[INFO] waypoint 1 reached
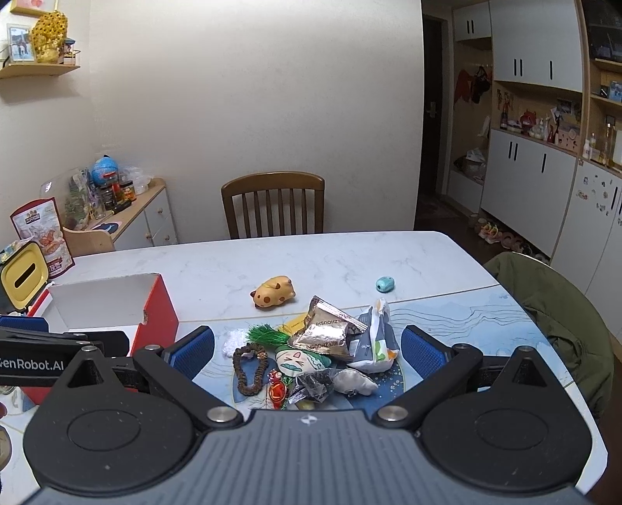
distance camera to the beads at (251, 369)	40.0 cm
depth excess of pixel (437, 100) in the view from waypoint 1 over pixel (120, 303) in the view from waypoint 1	210.8 cm
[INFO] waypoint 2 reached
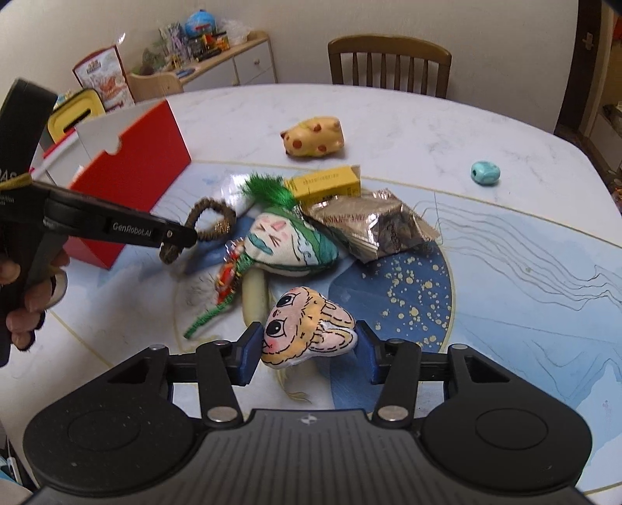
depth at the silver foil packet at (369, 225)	21.4 cm
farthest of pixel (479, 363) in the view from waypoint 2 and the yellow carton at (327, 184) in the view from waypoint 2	The yellow carton at (327, 184) in the view from waypoint 2
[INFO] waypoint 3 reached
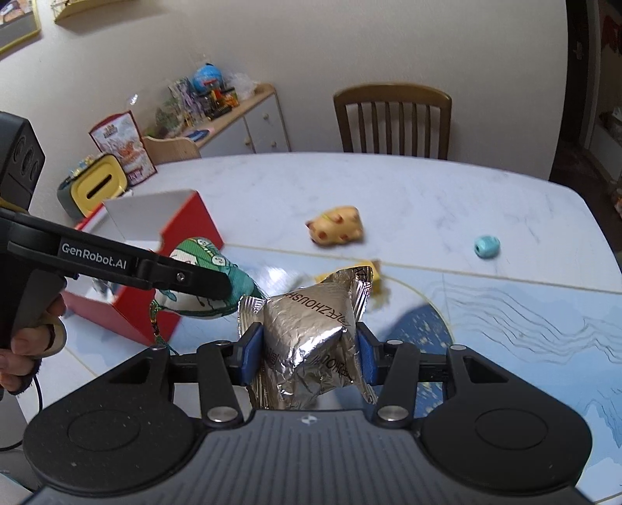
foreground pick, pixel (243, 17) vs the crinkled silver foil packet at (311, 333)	The crinkled silver foil packet at (311, 333)
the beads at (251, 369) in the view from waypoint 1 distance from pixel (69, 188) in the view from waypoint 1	100.6 cm
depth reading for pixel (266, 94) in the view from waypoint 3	107.5 cm
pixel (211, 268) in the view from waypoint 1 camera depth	63.6 cm
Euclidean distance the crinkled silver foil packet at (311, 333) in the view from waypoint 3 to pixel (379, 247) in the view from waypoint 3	29.2 cm
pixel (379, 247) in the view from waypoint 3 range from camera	39.3 cm
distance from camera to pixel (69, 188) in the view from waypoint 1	80.0 cm
